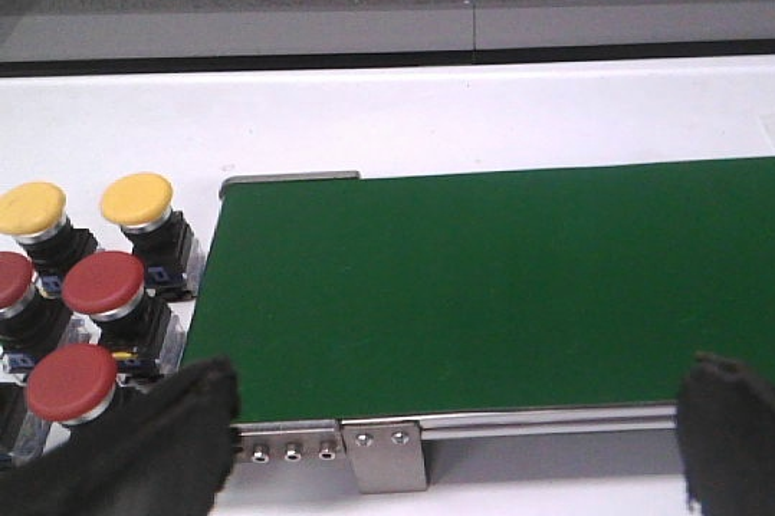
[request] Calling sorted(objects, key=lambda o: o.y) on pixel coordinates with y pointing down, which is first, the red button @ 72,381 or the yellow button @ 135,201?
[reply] The yellow button
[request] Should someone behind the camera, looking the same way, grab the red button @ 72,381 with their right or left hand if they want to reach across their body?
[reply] Right
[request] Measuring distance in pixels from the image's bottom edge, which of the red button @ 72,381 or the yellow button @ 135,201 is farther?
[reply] The yellow button
